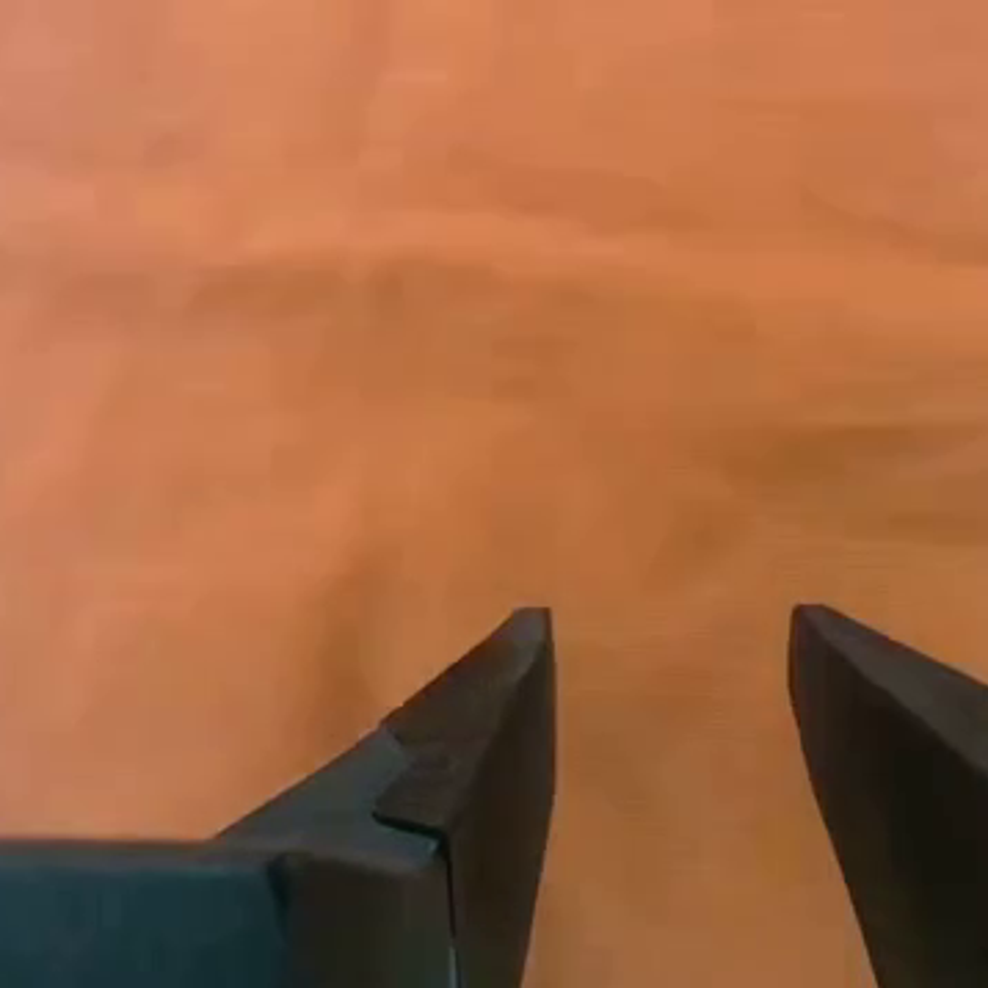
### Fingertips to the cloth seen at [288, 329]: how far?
The gap is 7.5 centimetres.

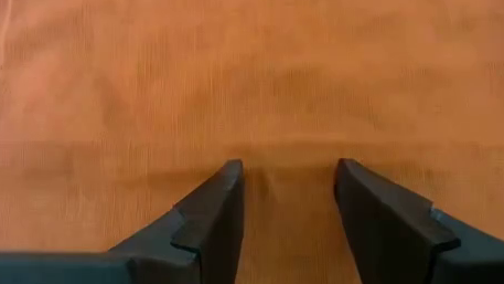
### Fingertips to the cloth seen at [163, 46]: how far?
The gap is 6.5 centimetres.

